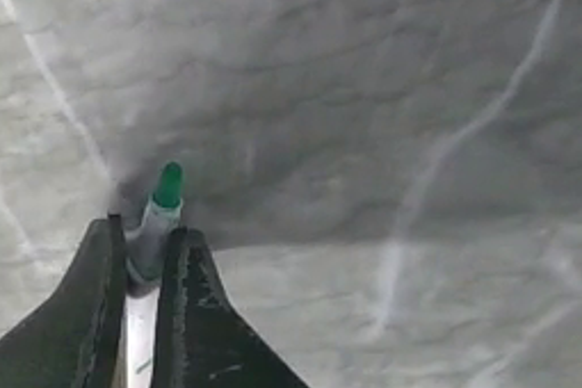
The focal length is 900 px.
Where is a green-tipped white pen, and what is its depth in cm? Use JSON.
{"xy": [165, 201], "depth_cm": 14.6}
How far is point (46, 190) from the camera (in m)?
0.16
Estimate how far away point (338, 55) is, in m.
0.13
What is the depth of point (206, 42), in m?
0.13
